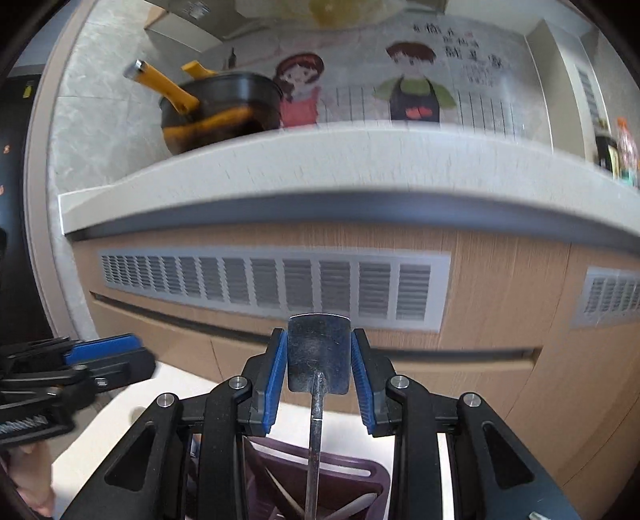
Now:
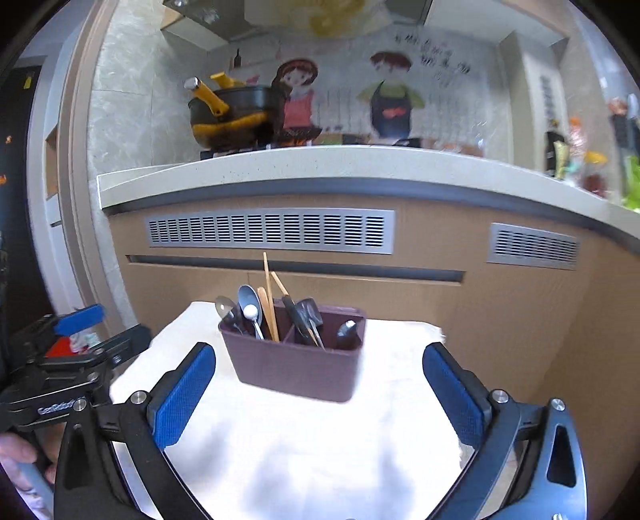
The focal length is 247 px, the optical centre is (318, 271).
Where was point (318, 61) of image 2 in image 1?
[323, 55]
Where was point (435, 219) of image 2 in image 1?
[516, 268]
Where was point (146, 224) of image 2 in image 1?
[100, 259]
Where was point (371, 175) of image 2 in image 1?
[412, 185]
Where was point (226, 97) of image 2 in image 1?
[197, 89]
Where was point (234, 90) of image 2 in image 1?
[209, 80]
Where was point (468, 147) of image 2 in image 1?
hidden
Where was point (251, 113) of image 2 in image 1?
[229, 108]
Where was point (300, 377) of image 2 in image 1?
out of view
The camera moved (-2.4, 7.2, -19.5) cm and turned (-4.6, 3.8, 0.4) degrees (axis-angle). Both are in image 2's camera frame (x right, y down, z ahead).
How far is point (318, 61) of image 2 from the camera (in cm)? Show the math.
Same point in image 1: (323, 55)
Lens distortion: too large to triangulate
Estimated depth ~ 73.0 cm
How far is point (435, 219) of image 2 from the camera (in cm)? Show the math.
Same point in image 1: (516, 268)
Lens distortion: too large to triangulate
Estimated depth ~ 39.0 cm
